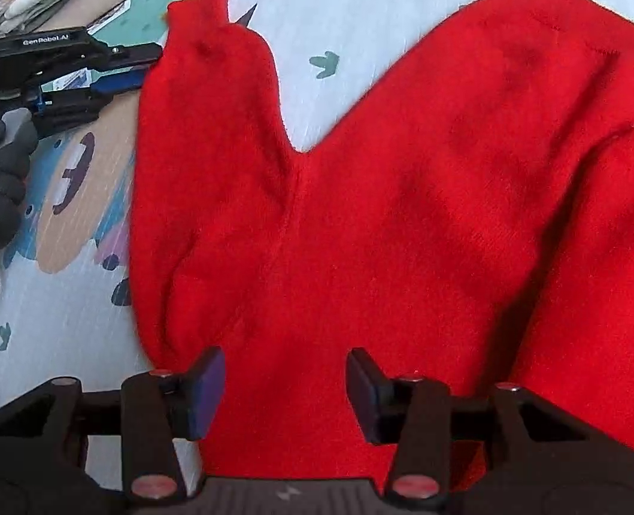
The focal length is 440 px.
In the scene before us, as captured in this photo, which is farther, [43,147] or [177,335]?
[43,147]

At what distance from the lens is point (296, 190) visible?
0.250 m

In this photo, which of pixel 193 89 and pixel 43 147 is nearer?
pixel 193 89

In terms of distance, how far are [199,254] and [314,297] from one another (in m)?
0.076

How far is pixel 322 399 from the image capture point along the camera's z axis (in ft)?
0.682

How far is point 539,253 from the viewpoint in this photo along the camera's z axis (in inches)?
7.56

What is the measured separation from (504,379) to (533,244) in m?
0.064

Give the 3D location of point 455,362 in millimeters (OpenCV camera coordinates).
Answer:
(64, 48, 194)

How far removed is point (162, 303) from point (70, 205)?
15.7 cm

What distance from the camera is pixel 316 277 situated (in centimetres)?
23.0

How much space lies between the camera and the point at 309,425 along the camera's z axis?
206 mm

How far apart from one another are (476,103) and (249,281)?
164 millimetres

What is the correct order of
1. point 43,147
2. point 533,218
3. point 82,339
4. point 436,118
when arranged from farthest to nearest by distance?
1. point 43,147
2. point 82,339
3. point 436,118
4. point 533,218

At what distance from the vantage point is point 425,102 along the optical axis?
0.244 meters

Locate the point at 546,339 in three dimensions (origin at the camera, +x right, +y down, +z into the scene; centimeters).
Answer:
(9.6, 3.4, 16.6)

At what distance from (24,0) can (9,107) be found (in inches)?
9.03

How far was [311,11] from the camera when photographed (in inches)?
12.41

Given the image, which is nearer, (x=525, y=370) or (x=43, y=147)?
(x=525, y=370)

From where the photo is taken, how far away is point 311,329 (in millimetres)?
222

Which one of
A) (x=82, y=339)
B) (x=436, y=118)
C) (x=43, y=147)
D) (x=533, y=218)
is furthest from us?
(x=43, y=147)

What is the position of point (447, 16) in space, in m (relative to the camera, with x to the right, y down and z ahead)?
(0.091, -0.161, 0.261)

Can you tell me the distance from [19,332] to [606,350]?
399 mm

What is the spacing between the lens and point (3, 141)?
10.07 inches
